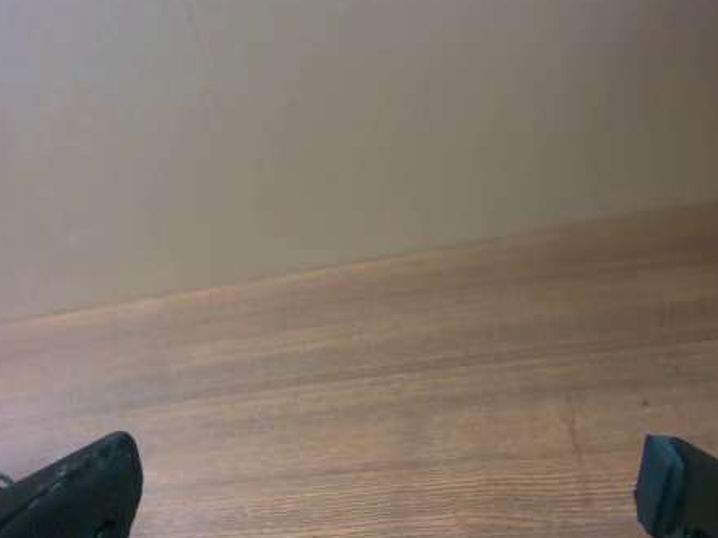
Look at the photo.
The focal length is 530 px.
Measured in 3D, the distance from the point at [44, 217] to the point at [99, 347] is 19.1 centimetres.
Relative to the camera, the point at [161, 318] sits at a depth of 63.4 centimetres.
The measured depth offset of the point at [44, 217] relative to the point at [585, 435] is 35.3 centimetres.
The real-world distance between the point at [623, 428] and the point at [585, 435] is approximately 2.3 centimetres.
